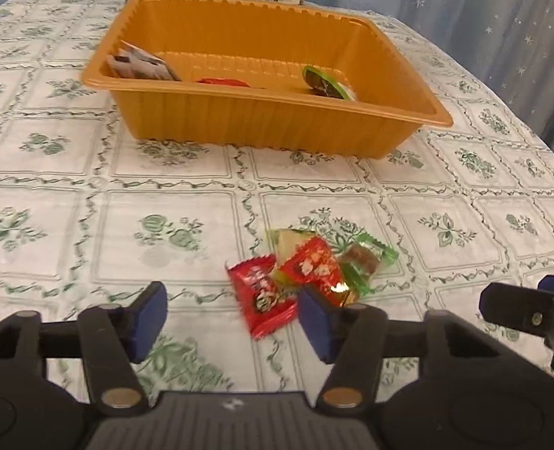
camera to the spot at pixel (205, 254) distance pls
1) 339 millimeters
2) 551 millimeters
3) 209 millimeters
3
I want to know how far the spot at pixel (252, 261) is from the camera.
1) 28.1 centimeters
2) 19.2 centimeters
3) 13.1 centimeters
2
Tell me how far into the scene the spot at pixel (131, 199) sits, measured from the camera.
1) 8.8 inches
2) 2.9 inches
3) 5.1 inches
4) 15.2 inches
1
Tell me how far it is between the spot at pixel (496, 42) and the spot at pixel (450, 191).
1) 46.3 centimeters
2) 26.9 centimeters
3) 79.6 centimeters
3
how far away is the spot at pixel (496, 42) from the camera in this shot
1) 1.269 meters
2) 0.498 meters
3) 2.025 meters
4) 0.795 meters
4
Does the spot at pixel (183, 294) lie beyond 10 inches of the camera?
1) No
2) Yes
1
